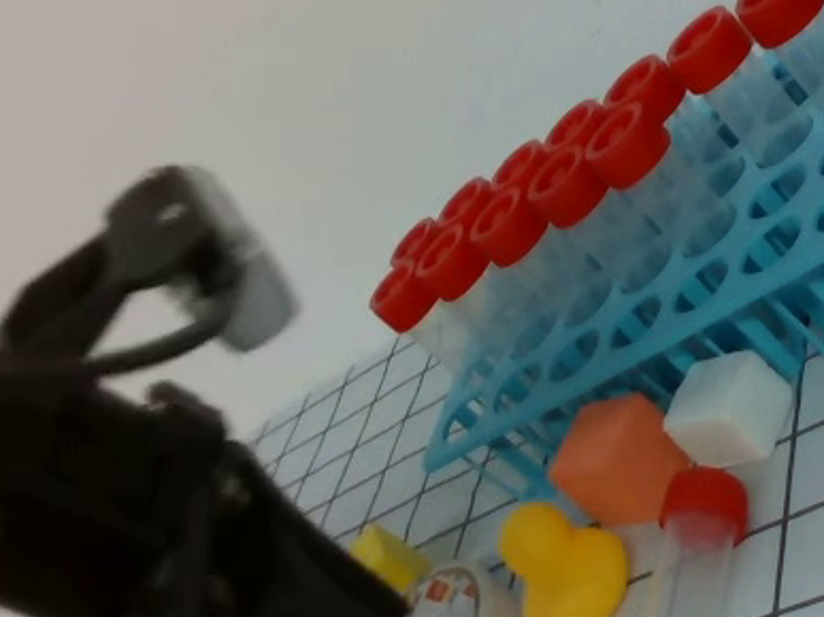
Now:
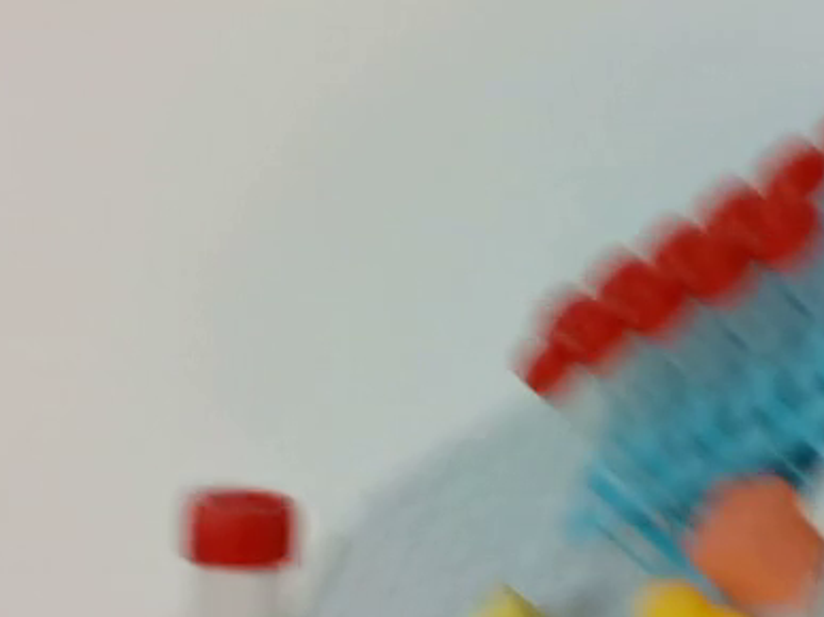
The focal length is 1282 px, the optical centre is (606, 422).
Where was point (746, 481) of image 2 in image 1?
[608, 402]
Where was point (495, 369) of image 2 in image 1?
[360, 314]
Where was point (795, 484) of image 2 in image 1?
[656, 401]
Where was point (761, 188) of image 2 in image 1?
[613, 101]
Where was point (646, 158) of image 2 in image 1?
[503, 84]
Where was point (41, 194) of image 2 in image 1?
out of view
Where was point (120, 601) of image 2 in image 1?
out of view
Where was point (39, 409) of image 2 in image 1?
out of view
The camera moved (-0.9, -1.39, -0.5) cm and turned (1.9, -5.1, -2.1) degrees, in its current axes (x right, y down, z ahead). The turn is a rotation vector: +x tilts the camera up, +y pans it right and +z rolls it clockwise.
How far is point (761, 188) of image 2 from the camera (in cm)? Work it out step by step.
In image 1: (613, 101)
Lens distortion: small
Corrected for the turn = (613, 101) rotated by (-1.9, 5.1, 2.1) degrees = (738, 147)
Parallax in y = 147 − 188 = -41 px
Pixels from centre = 147 − 422 = -275 px
Depth = (focal length × move down − pixels from centre × move ahead) / parallax = (1282 × (-1.39) − (-275) × (-0.5)) / (-41) = (-1781.98 − 137.5) / (-41) = -1919.48 / (-41) = 46.8 cm
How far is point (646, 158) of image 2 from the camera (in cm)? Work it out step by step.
In image 1: (503, 84)
Lens distortion: small
Corrected for the turn = (503, 84) rotated by (-1.9, 5.1, 2.1) degrees = (629, 129)
Parallax in y = 129 − 158 = -29 px
Pixels from centre = 129 − 422 = -293 px
Depth = (focal length × move down − pixels from centre × move ahead) / parallax = (1282 × (-1.39) − (-293) × (-0.5)) / (-29) = (-1781.98 − 146.5) / (-29) = -1928.48 / (-29) = 66.5 cm
